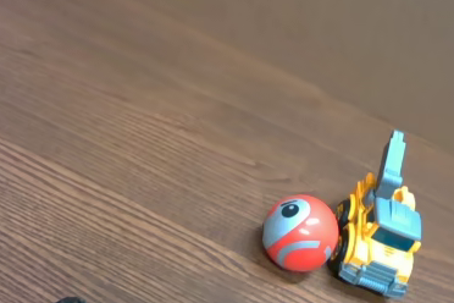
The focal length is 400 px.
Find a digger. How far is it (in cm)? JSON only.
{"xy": [377, 218], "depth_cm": 30.3}
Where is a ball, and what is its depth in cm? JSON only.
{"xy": [299, 225], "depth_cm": 28.2}
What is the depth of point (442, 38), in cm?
52.3
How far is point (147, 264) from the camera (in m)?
0.27
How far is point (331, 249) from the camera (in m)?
0.30
